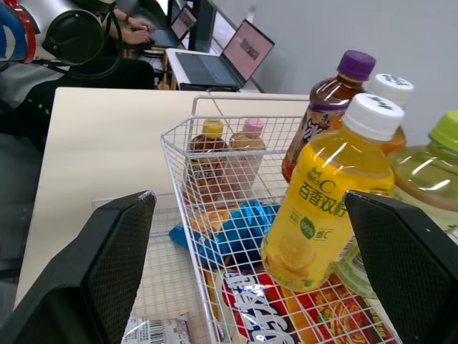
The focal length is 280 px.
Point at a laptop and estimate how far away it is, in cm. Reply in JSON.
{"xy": [230, 69], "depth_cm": 127.4}
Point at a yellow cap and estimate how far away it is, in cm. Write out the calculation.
Pixel: (213, 127)
Endpoints: (202, 128), (223, 128)
Size in the image = 223 − 202 = 21 px
Actual size ≈ 3.0 cm
Depth = focal length × actual size / size in the image = 280 × 3.0 / 21 = 40.0 cm
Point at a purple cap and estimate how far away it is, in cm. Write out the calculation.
Pixel: (356, 64)
Endpoints: (342, 58), (371, 71)
Size in the image = √((371 − 342)² + (71 − 58)²) = 32 px
Actual size ≈ 2.9 cm
Depth = focal length × actual size / size in the image = 280 × 2.9 / 32 = 25.4 cm
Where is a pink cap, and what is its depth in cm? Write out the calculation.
Pixel: (253, 125)
Endpoints: (245, 123), (262, 128)
Size in the image = √((262 − 245)² + (128 − 123)²) = 18 px
Actual size ≈ 2.8 cm
Depth = focal length × actual size / size in the image = 280 × 2.8 / 18 = 43.6 cm
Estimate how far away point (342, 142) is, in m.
0.171
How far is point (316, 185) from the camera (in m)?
0.172
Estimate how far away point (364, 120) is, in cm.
15.5
